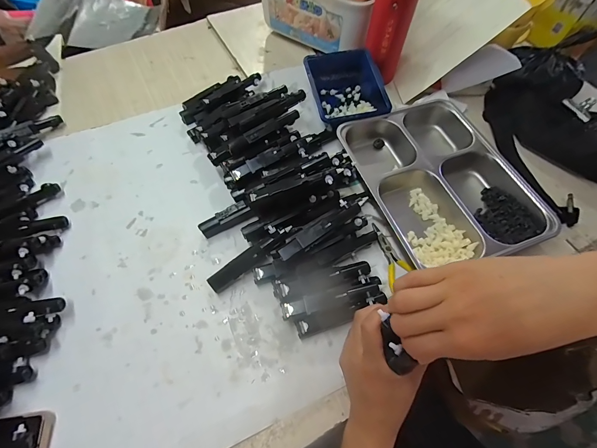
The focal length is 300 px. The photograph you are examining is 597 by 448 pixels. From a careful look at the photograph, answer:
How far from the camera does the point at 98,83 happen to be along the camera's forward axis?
1.918 ft

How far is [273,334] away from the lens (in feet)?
1.220

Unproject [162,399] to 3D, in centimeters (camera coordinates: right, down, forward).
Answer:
(-15.3, 19.8, 33.8)

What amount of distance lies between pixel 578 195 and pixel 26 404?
777 mm

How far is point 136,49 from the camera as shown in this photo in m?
0.627

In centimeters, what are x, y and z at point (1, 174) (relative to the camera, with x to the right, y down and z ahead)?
(-44.7, -7.5, 45.1)

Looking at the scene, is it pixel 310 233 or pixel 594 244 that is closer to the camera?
pixel 310 233

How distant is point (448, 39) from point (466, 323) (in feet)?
1.705

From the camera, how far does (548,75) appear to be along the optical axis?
0.496 m

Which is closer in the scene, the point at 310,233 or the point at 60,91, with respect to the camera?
the point at 310,233

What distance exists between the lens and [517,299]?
191 millimetres

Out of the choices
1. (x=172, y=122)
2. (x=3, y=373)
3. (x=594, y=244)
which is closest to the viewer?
(x=3, y=373)

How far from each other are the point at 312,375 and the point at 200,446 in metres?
0.137

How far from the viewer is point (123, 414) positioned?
33.5 cm

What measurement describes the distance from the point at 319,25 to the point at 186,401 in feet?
2.063

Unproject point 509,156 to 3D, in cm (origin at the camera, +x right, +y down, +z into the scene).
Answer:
(34.8, -11.0, 49.4)

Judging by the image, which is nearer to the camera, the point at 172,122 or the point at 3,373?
the point at 3,373

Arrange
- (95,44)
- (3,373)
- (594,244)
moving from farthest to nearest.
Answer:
1. (95,44)
2. (594,244)
3. (3,373)

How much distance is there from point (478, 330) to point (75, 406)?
1.365ft

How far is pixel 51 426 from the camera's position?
1.072ft

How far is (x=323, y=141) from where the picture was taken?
495mm

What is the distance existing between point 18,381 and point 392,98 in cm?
68.1

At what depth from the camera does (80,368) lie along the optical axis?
35.5 centimetres
